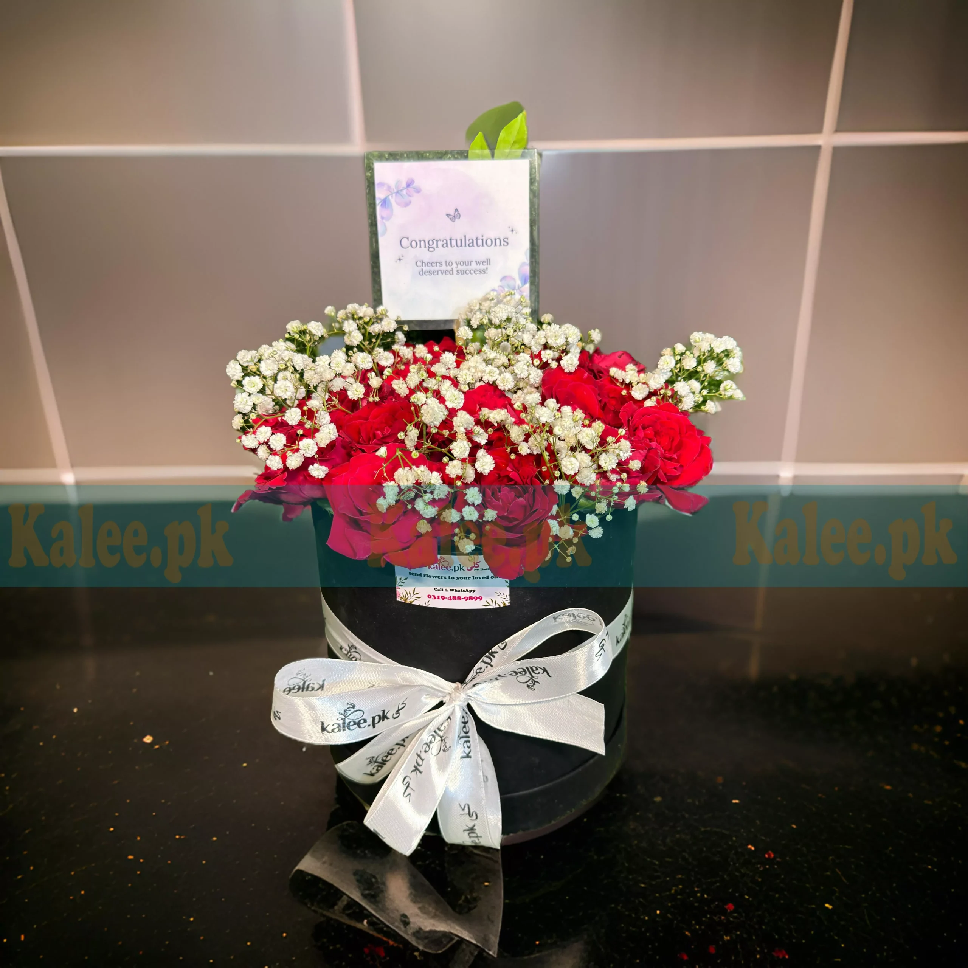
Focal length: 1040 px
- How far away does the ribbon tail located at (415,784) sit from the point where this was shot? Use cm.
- 60 cm
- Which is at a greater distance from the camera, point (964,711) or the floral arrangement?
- point (964,711)
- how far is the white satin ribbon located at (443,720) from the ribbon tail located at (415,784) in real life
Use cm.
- 4 cm
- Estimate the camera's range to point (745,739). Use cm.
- 72 cm
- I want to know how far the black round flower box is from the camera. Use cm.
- 58 cm
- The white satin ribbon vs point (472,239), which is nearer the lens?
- the white satin ribbon
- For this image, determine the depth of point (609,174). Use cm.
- 86 cm
